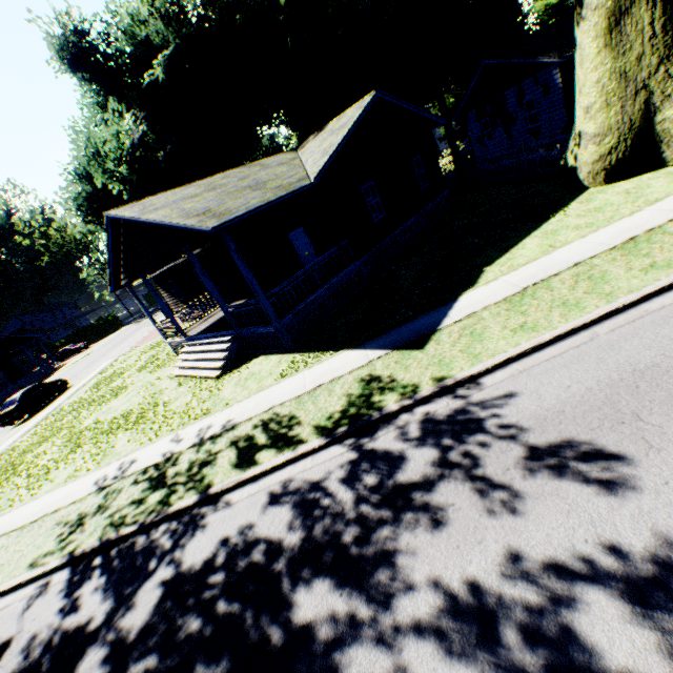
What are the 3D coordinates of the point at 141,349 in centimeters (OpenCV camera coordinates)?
(-1531, 103, 2641)

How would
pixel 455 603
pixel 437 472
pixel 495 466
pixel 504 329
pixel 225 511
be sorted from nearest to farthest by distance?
1. pixel 455 603
2. pixel 495 466
3. pixel 437 472
4. pixel 225 511
5. pixel 504 329

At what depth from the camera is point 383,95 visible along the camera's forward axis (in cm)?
1497

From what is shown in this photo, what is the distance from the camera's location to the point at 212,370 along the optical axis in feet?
42.1

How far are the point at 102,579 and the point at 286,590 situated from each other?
398cm

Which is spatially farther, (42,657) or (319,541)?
(42,657)

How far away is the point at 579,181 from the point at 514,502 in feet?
44.1

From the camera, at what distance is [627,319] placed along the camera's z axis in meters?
5.70

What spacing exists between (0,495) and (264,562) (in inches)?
514

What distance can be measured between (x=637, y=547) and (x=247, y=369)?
34.5 feet

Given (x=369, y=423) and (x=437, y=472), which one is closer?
(x=437, y=472)

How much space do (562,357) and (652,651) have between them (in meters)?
3.93

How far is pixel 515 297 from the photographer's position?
25.3ft

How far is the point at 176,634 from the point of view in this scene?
14.3 feet

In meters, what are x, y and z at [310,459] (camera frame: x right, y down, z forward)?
(-0.48, 2.26, 6.21)

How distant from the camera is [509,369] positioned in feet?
19.4

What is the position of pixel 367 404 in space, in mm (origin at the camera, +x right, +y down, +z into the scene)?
(616, 1346, 6680)

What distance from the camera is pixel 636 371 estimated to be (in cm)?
471

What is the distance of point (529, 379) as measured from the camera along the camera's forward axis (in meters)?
5.50

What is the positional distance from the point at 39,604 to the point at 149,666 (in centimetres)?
367

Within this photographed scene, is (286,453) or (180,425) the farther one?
(180,425)

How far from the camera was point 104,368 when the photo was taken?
84.7 feet

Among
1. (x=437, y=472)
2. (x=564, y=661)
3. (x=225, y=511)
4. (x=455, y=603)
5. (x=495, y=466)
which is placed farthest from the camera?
(x=225, y=511)
